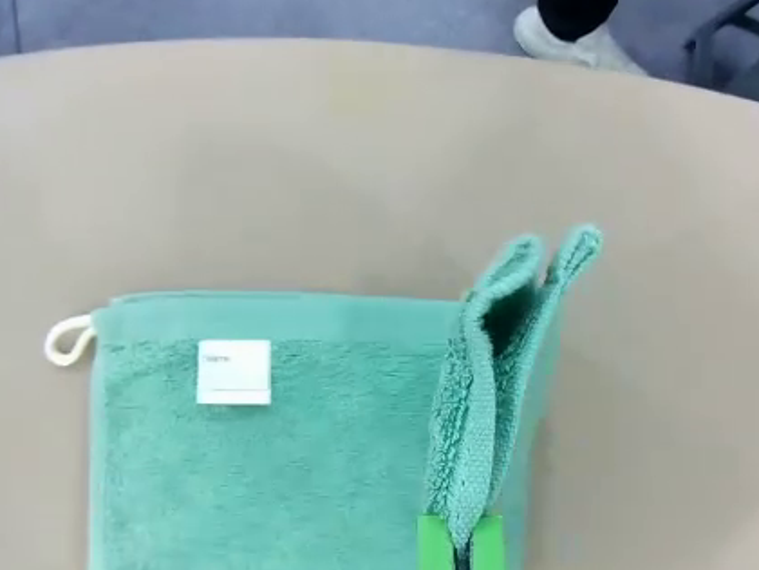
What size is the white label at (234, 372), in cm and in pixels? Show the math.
Physical size ≈ 2.9 cm
Edge pixels: (234, 341), (234, 404)
Size in pixels = 404 − 341 = 63 px
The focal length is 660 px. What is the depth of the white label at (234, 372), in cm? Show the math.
Depth = focal length × physical size / size in pixels = 660 × 2.9 / 63 = 30.4 cm
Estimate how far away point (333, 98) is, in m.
0.30
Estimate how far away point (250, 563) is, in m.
0.29
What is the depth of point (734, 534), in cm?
31.3
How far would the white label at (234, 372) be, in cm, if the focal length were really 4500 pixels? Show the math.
Depth = focal length × physical size / size in pixels = 4500 × 2.9 / 63 = 207.1 cm
